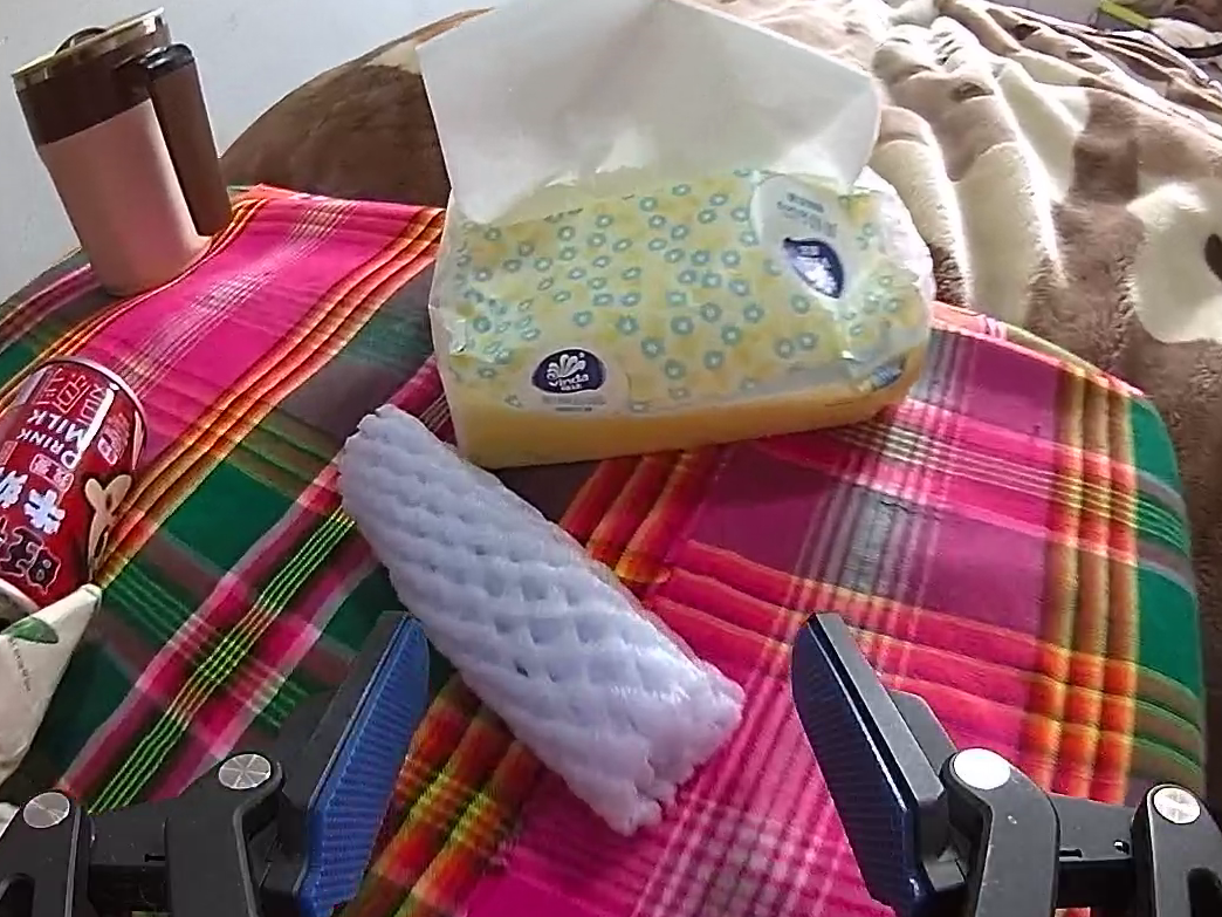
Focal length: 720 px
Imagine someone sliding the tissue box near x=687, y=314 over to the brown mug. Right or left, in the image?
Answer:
left
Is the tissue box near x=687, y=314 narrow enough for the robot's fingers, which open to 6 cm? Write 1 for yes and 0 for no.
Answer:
0
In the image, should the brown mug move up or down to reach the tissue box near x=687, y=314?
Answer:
down
